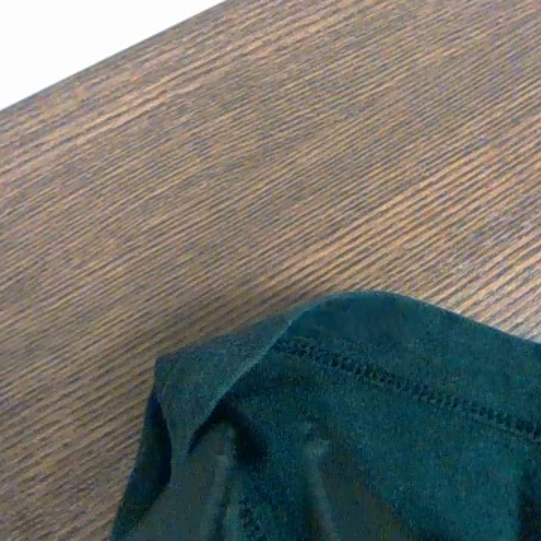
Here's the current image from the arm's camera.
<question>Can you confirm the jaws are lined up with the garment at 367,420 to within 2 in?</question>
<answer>Yep.</answer>
